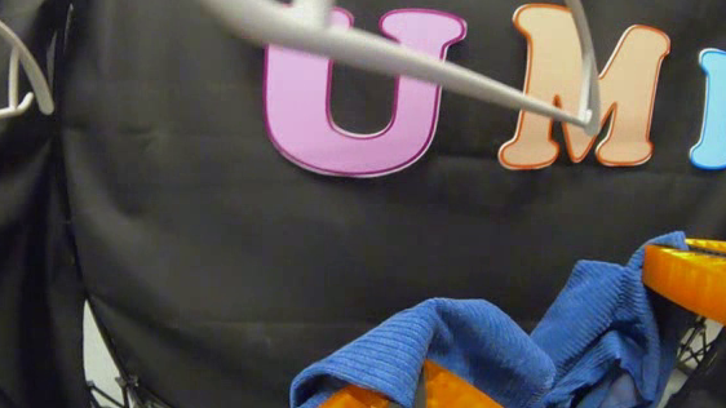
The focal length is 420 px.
Looking through the camera, the blue ribbed knit garment near column 510, row 347 is about 0.149 m away.
The blue ribbed knit garment near column 510, row 347 and point column 509, row 218 sit about 0.530 m from each other.
Point column 76, row 147 and point column 631, row 214 are 0.988 m apart.
As the crow flies, point column 162, row 67 to point column 98, row 154 is 0.192 m.
The distance of point column 376, row 84 from point column 321, row 138 is about 0.122 m.
In the comparison between point column 631, row 214 and point column 76, row 147, the closer to the camera is point column 76, row 147.
From where the picture was taken, point column 162, row 67 is about 0.546 m away.
The camera's distance to point column 98, row 154 comes out to 0.573 m.
